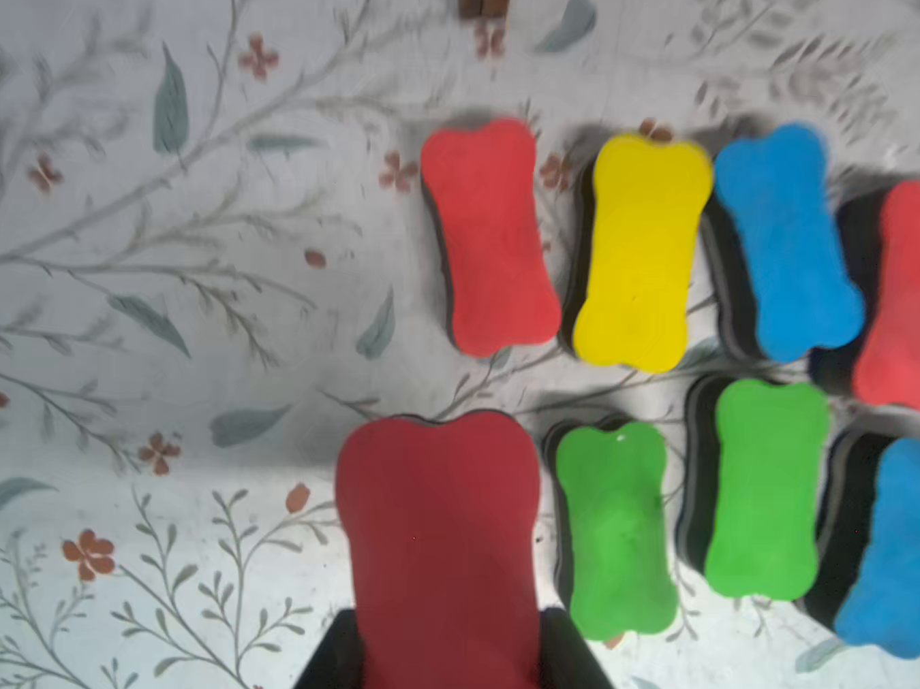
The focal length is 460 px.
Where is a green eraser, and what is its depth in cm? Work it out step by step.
Position in the image: (617, 530)
Opposite edges: (608, 431), (625, 632)
Size in the image = √((625 - 608)² + (632 - 431)²) = 202 px
True size ≈ 6.8 cm
Depth = focal length · true size / size in the image = 460 · 6.8 / 202 = 15.5 cm
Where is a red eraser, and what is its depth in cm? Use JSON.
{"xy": [443, 530], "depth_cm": 8.2}
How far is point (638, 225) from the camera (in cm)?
15.0
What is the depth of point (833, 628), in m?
0.163
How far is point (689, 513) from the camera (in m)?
0.175
